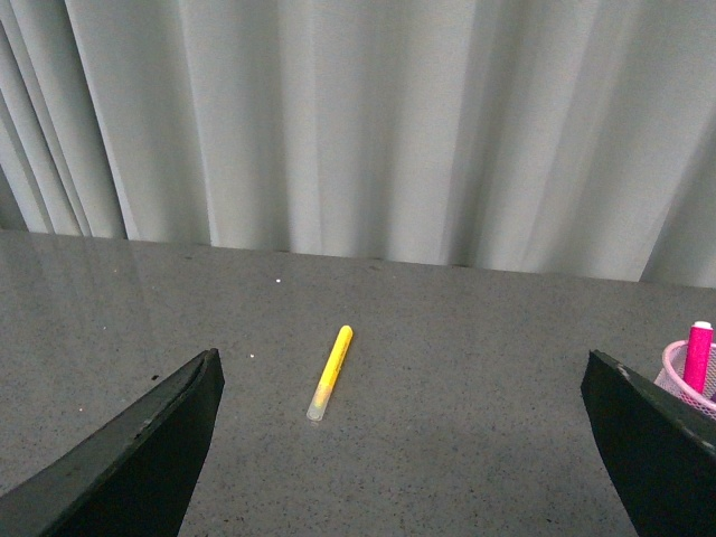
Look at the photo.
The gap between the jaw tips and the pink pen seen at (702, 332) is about 39.1 cm.
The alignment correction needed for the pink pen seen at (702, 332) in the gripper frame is 28.1 cm right and 15.9 cm down.
